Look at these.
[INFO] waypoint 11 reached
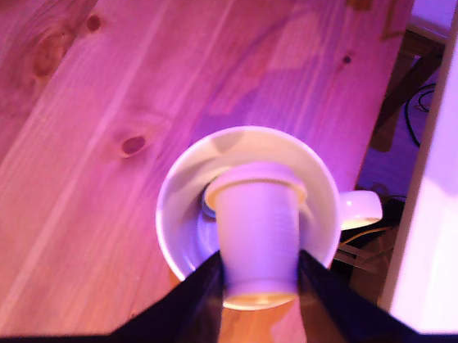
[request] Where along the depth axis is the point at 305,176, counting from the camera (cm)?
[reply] 17.7
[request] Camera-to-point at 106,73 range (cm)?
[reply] 26.7
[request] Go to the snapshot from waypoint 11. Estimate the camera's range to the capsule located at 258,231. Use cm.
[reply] 11.3
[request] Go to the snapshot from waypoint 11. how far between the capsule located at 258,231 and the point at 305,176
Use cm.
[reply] 7.1
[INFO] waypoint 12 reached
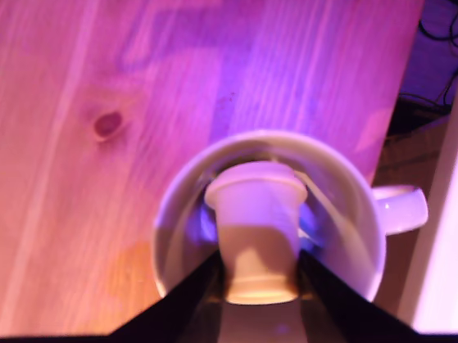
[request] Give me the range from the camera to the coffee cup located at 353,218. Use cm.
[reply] 13.9
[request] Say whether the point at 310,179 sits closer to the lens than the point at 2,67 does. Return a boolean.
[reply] true
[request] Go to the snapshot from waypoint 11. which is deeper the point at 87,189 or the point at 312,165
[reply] point at 87,189
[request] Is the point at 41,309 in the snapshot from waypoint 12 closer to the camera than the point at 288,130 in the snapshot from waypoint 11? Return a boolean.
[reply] true
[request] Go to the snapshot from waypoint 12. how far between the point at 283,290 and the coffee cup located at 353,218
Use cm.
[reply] 4.7
